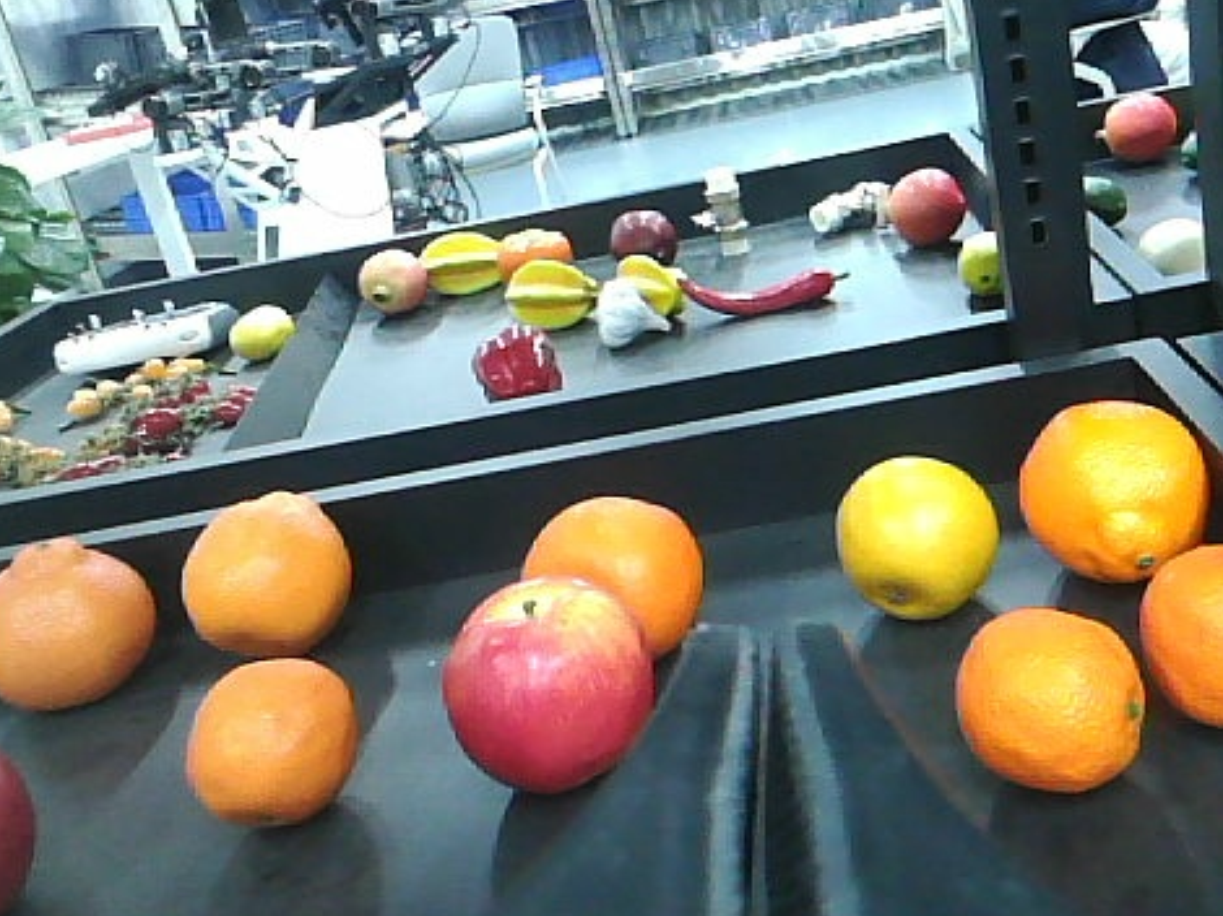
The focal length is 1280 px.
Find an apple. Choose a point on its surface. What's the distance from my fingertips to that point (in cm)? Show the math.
Where the fingertips would meet: at (757, 722), depth ≈ 12.0 cm
Apple: at (547, 675), depth ≈ 56.2 cm
Forward = object depth − fingertip depth = 56.2 − 12.0 = 44.2 cm
Right of the fingertips ≈ -9.1 cm
Down from the fingertips ≈ 8.9 cm
Distance = √(forward² + right² + down²) = √(44.2² + (-9.1)² + 8.9²) = 46.0 cm
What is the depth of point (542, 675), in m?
0.562
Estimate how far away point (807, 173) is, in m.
1.537
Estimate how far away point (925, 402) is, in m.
0.796
